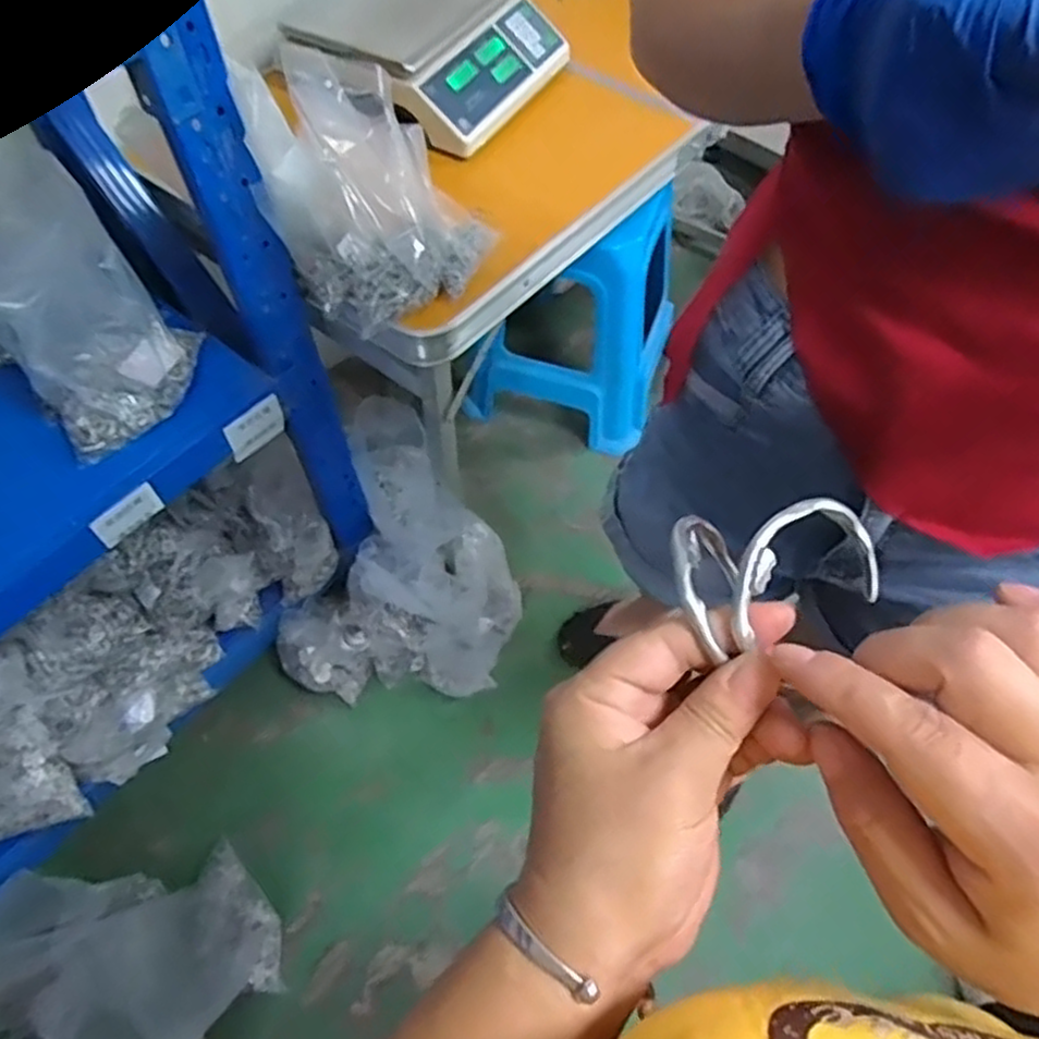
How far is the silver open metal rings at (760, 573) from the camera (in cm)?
25.6
